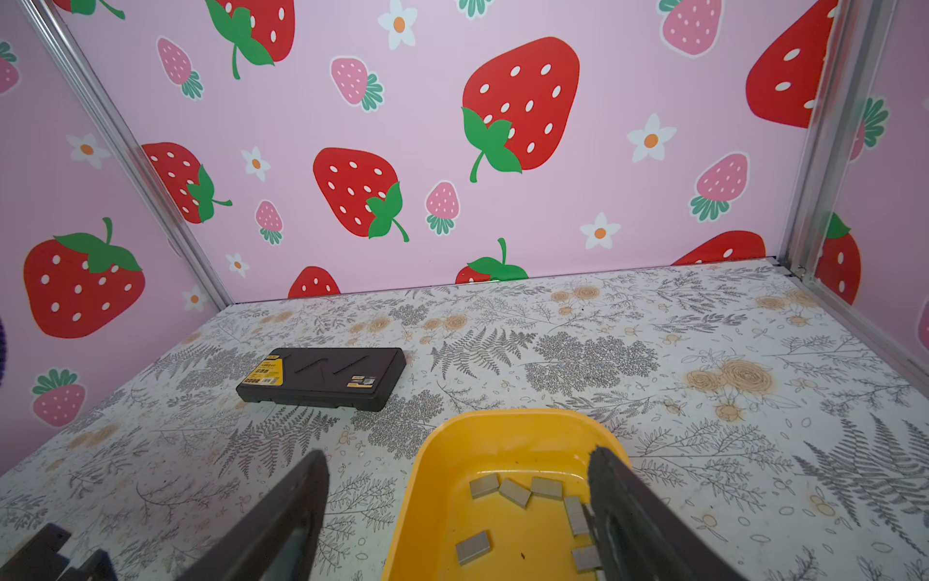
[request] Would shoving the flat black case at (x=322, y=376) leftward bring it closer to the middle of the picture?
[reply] no
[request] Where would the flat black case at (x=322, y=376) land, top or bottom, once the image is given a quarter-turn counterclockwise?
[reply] bottom
